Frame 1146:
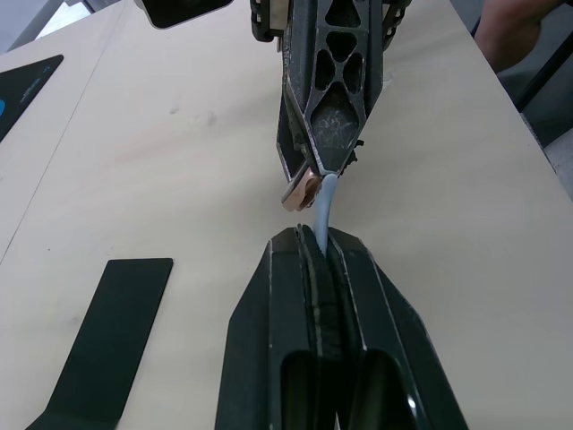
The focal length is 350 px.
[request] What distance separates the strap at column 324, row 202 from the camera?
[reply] 3.3 inches.
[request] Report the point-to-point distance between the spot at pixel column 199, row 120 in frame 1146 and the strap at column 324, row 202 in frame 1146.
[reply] 9.0 inches.
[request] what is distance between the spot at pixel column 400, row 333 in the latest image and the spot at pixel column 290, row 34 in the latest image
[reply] 3.4 inches.
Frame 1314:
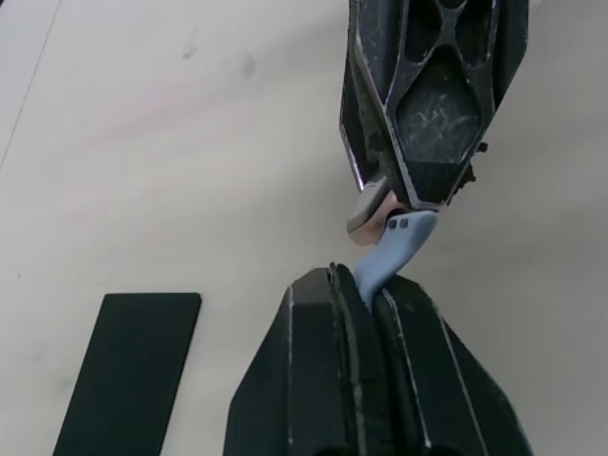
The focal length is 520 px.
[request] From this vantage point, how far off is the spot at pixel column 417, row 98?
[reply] 3.3 inches.
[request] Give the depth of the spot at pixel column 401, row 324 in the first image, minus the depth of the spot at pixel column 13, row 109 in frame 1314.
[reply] -11.9 inches.
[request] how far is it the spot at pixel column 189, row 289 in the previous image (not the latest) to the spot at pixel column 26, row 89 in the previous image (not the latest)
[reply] 18.0 inches.
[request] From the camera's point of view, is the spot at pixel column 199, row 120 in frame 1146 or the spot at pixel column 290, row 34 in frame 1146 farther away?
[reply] The spot at pixel column 199, row 120 in frame 1146.
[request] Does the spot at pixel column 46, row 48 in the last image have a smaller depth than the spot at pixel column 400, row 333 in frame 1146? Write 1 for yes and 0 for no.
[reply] 0
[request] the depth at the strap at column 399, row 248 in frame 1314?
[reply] 3.3 inches.
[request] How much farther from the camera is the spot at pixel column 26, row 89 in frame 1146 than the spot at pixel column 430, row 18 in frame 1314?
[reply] 15.4 inches.
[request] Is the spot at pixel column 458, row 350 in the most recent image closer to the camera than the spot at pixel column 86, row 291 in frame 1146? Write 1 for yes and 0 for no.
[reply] 1
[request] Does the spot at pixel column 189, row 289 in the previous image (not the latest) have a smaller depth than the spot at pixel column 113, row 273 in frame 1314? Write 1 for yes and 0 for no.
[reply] 1
